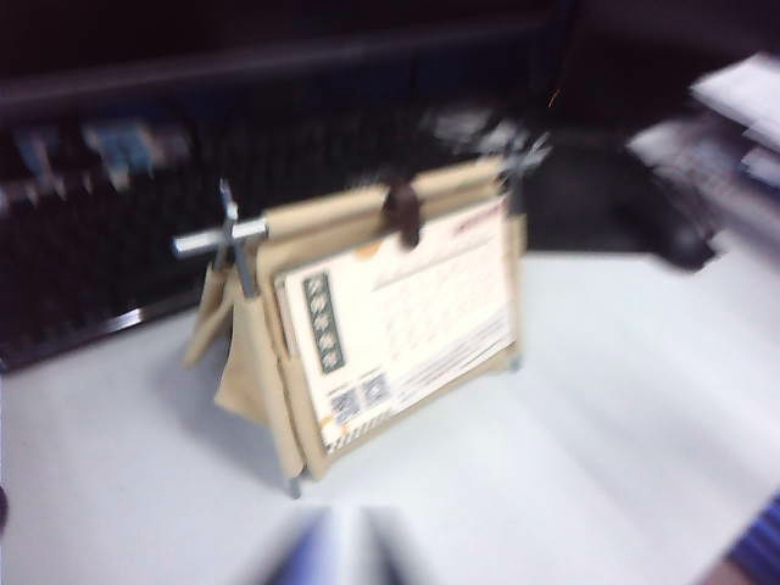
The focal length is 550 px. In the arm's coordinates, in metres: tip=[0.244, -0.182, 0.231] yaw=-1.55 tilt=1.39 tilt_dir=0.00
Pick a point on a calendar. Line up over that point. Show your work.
Calendar: at (250, 379)
Going straight down, the gripper lands: below the image
Gap right in the image ≈ -0.058 m
Gap up in the image ≈ 0.152 m
Image right, in the arm's axes = (cos(yaw), sin(yaw)) = (cos(-1.55), sin(-1.55)) = (0.021, -1.000)
Image up, in the arm's axes = (-sin(yaw), cos(yaw)) = (1.000, 0.021)
Move = gap right * image right + gap up * image up = -0.058 * (0.021, -1.000) + 0.152 * (1.000, 0.021) = (0.151, 0.061) m
Target = tip + move = (0.244, -0.182) + (0.151, 0.061) = (0.395, -0.121) m
Distance to move = sqrt(0.151^2 + 0.061^2) = 0.163 m
Lined up before the move (within 0.02 m)? 0.163 >= 0.02, so no
